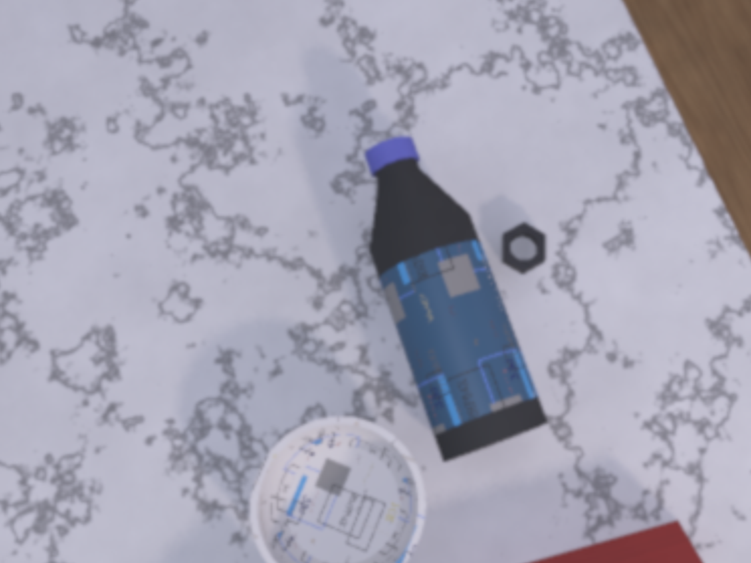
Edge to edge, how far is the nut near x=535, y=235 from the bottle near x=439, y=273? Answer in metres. Approximately 0.014 m.
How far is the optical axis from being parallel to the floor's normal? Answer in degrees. Approximately 10°.
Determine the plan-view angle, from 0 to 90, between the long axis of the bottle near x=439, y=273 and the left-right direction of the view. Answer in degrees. Approximately 71°.
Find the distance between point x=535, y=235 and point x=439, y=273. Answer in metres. Approximately 0.081 m.
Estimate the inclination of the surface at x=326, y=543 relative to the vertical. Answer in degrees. Approximately 90°.
